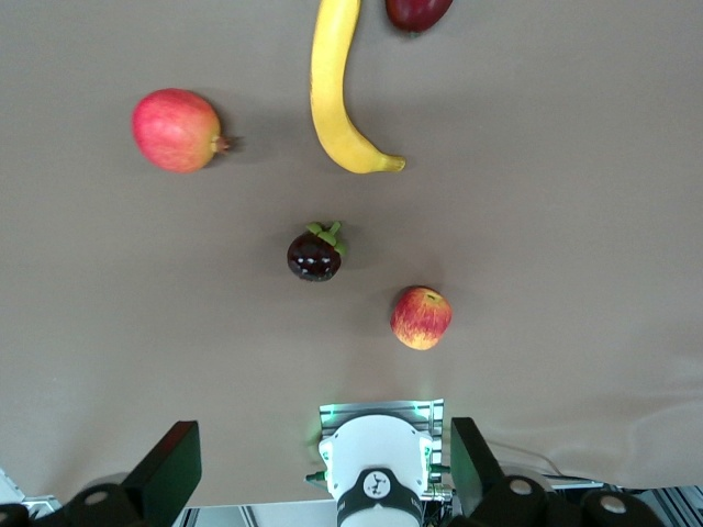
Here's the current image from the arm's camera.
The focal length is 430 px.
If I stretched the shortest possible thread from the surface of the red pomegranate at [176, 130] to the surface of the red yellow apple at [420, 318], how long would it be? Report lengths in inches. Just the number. 10.2
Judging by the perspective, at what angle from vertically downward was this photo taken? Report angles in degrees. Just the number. 31
